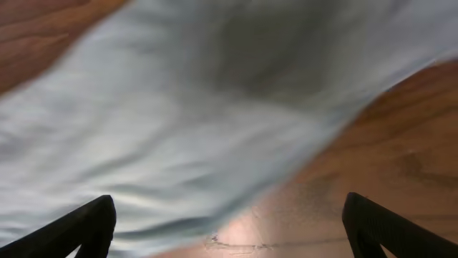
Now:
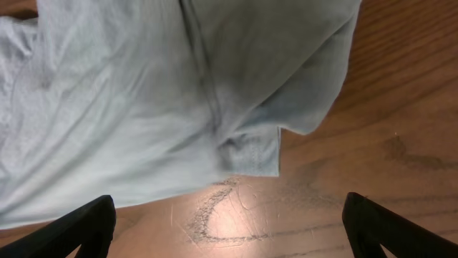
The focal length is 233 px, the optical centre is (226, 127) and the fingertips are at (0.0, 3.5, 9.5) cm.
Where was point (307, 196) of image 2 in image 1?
[319, 208]
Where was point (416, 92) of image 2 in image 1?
[431, 110]
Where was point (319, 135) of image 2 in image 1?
[334, 147]
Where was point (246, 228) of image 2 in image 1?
[257, 237]
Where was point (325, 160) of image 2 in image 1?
[340, 173]
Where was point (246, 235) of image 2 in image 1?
[256, 243]
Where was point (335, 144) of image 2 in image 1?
[349, 158]
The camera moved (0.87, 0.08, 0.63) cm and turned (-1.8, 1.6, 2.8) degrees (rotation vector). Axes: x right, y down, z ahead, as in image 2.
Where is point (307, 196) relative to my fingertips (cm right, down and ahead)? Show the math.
In image 1: (319, 208)
Lens distortion: small
With the camera's turn undone = (319, 208) rotated by (1.8, -1.6, -2.8) degrees = (314, 195)
Parallax in x = 314 - 307 = 7 px, too small to triangulate
Estimated depth ~ 18.9 cm
Right of the camera = (x - centre x) * depth / focal length = (307 - 226) * 18.9 / 233 = 6.6 cm
Down from the camera = (y - centre y) * depth / focal length = (196 - 127) * 18.9 / 233 = 5.6 cm
Offset = (right, down, depth) - fingertips = (6.6, 5.6, 18.9) - (0.0, 3.5, 9.5) = (6.6, 2.1, 9.4) cm
Between the fingers? no
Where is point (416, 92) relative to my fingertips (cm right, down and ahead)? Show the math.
In image 1: (431, 110)
Lens distortion: small
With the camera's turn undone = (431, 110) rotated by (1.8, -1.6, -2.8) degrees = (419, 93)
Parallax in x = 419 - 416 = 3 px, too small to triangulate
Estimated depth ~ 16.9 cm
Right of the camera ~ 14.0 cm
Down from the camera ~ -2.6 cm
Offset = (right, down, depth) - fingertips = (14.0, -2.6, 16.9) - (0.0, 3.5, 9.5) = (14.0, -6.1, 7.4) cm
Between the fingers? no
